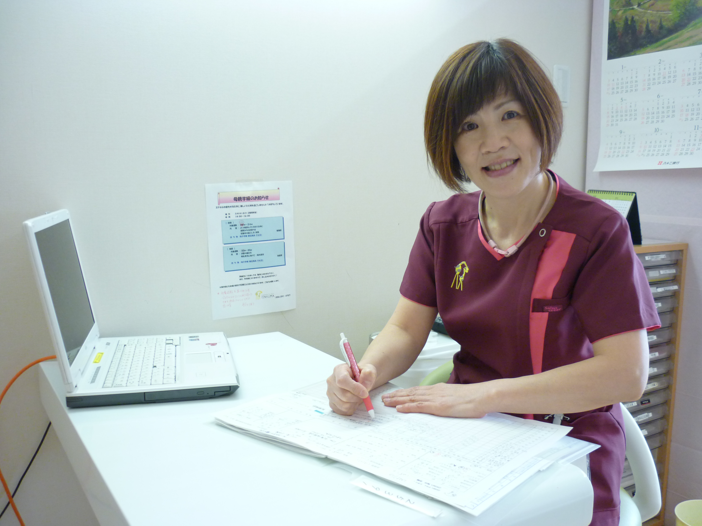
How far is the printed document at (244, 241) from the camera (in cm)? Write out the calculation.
Endpoints: (246, 182), (251, 315)
Real size ≈ 30.0 cm
Size in the image = √((251 - 246)² + (315 - 182)²) = 133 px
Focal length ≈ 670 px
Distance = focal length · real size / size in the image = 670 · 30.0 / 133 = 151.1 cm
